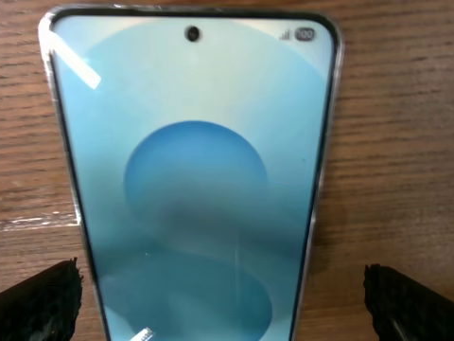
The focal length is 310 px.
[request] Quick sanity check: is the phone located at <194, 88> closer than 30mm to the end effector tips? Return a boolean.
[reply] False
